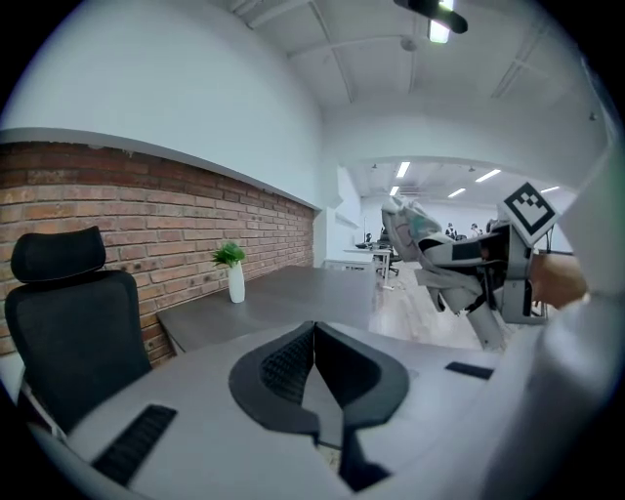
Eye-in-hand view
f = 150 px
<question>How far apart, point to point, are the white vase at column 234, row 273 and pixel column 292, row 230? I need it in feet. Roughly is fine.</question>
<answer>3 ft.</answer>
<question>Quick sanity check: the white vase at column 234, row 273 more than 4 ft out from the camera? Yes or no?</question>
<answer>No.</answer>
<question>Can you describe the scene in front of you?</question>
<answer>I'm looking at an office-like room with a brick wall on the left, an office chair and a desk with a plant on it. My gripper is at the bottom of the view, and on the right there is robotic-looking equipment with a square black-and-white marker. Further back is a bright area with more desks.</answer>
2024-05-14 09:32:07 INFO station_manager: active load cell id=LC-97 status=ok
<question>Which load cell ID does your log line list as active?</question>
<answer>LC-97</answer>
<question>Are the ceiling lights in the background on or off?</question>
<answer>The ceiling lights in the background are on.</answer>
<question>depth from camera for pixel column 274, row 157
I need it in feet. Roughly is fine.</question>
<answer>3 ft.</answer>
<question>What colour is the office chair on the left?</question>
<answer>The office chair on the left is black.</answer>
